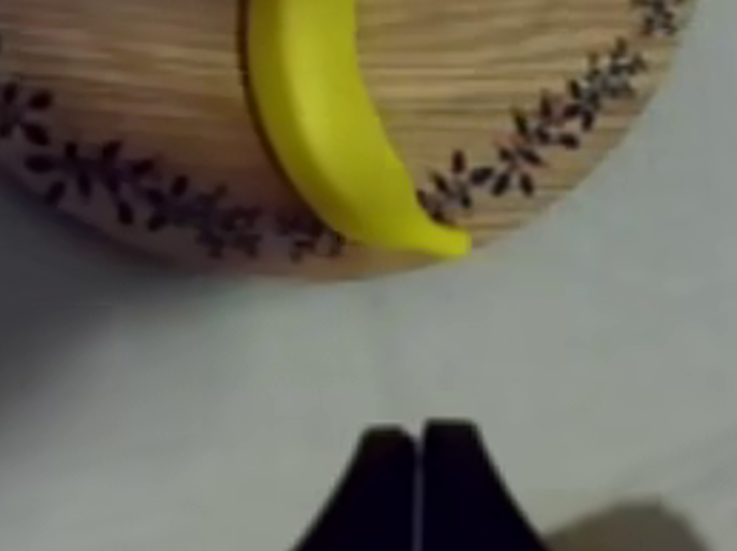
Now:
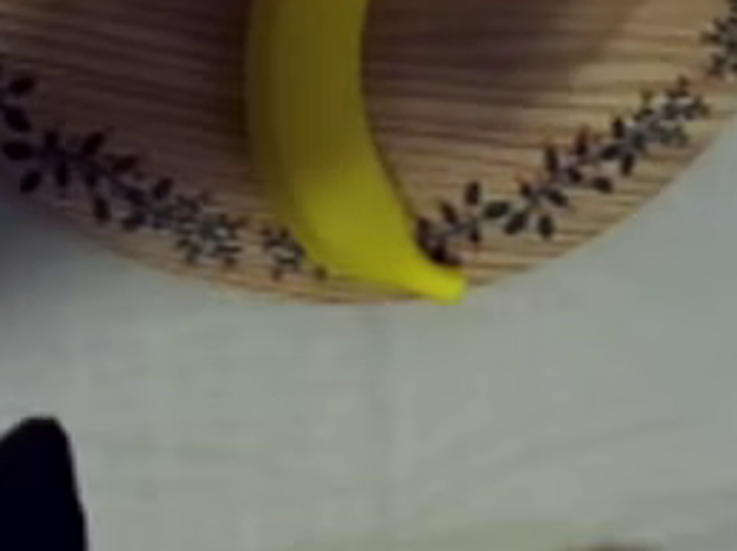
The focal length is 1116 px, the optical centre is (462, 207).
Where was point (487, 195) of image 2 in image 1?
[470, 162]
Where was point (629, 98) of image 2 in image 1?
[579, 62]
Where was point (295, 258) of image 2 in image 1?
[311, 239]
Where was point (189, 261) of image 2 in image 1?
[214, 253]
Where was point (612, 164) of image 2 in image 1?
[574, 121]
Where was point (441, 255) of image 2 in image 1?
[442, 220]
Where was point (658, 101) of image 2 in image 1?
[603, 62]
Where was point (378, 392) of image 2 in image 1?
[395, 372]
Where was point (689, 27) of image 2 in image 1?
out of view
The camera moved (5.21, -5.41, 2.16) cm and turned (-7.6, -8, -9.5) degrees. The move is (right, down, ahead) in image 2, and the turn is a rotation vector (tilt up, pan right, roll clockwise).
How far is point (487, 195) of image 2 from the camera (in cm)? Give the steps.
Match in image 1: (470, 162)
Lens distortion: small
With the camera's turn undone = (470, 162) rotated by (7.6, 8, 9.5) degrees = (648, 26)
Disparity in y = 26 − 195 = -169 px
Pixels from centre = 26 − 207 = -181 px
Depth = (focal length × move down − pixels from centre × move ahead) / disparity = (1116 × (-5.41) − (-181) × 2.16) / (-169) = (-6037.56 − (-390.96)) / (-169) = -5646.6 / (-169) = 33.4 cm
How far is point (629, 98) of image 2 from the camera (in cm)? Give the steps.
Match in image 1: (579, 62)
Lens distortion: small
With the camera's turn undone = (579, 62) rotated by (7.6, 8, 9.5) degrees = (781, -62)
Disparity in y = -62 − 98 = -160 px
Pixels from centre = -62 − 207 = -269 px
Depth = (focal length × move down − pixels from centre × move ahead) / disparity = (1116 × (-5.41) − (-269) × 2.16) / (-160) = (-6037.56 − (-581.04)) / (-160) = -5456.52 / (-160) = 34.1 cm
